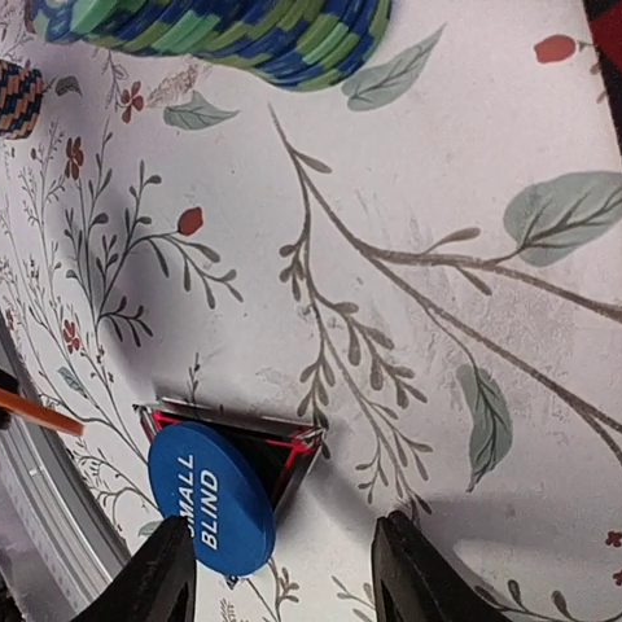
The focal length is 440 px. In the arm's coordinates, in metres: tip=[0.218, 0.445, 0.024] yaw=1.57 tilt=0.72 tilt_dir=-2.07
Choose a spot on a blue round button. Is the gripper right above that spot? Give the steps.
Blue round button: pixel (202, 482)
Spot straight below the gripper: (321, 505)
Gap right in the image ≈ -0.029 m
Gap up in the image ≈ 0.004 m
Image right, in the arm's axes = (cos(yaw), sin(yaw)) = (cos(1.57), sin(1.57)) = (0.001, 1.000)
Image up, in the arm's axes = (-sin(yaw), cos(yaw)) = (-1.000, 0.001)
Move = gap right * image right + gap up * image up = -0.029 * (0.001, 1.000) + 0.004 * (-1.000, 0.001) = (-0.004, -0.029) m
Goal = tip + move = (0.218, 0.445) + (-0.004, -0.029) = (0.214, 0.416) m
Length of the move = sqrt((-0.004)^2 + (-0.029)^2) = 0.029 m
Lined up (within 0.02 m)? 0.029 >= 0.02, so no
